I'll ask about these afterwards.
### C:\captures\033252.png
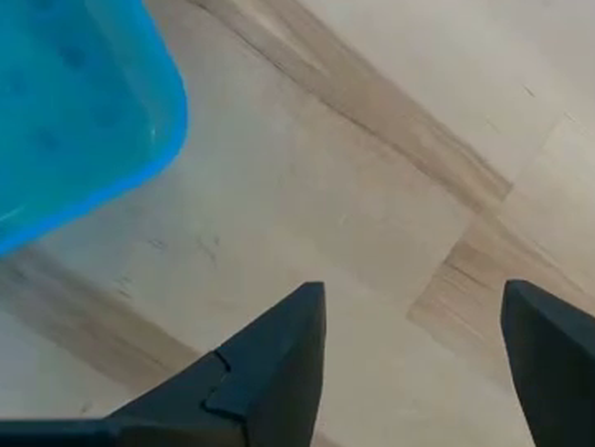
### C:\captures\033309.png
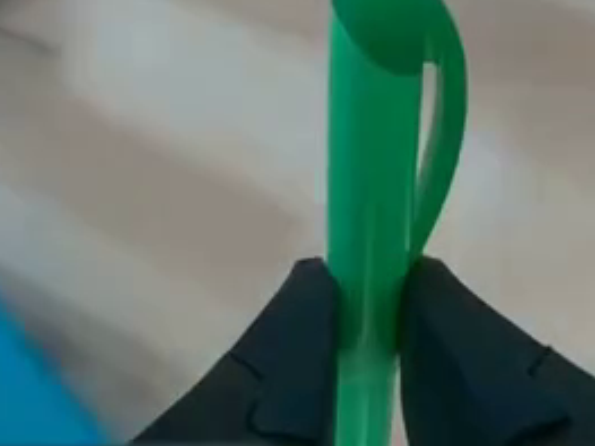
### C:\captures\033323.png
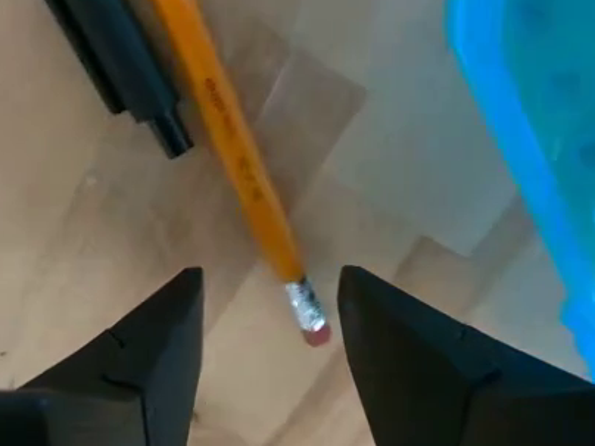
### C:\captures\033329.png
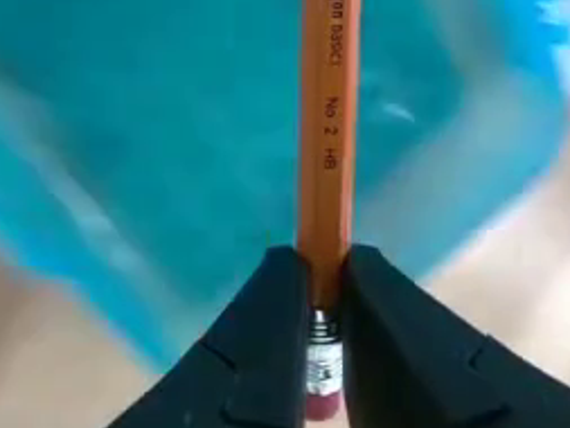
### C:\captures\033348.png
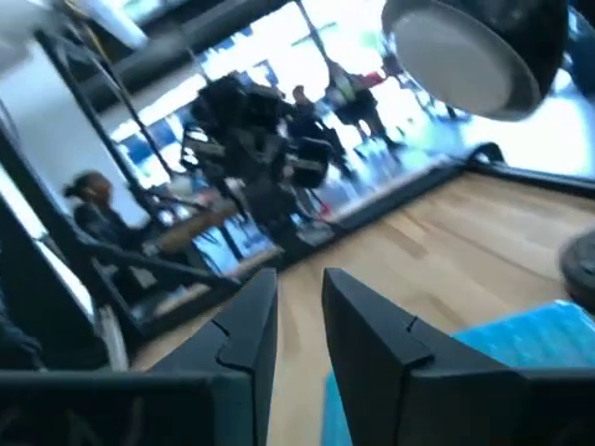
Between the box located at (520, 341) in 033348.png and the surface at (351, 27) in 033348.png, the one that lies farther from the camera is the surface at (351, 27) in 033348.png.
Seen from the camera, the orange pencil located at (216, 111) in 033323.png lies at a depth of 9.5 cm.
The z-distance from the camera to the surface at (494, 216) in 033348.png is 60.0 cm.
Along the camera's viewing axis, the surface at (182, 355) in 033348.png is 6.1 cm out.
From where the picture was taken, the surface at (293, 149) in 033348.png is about 49.9 cm away.
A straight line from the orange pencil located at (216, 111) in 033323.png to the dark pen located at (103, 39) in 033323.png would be 2.5 cm long.
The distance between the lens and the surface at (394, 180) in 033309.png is 9.3 cm.
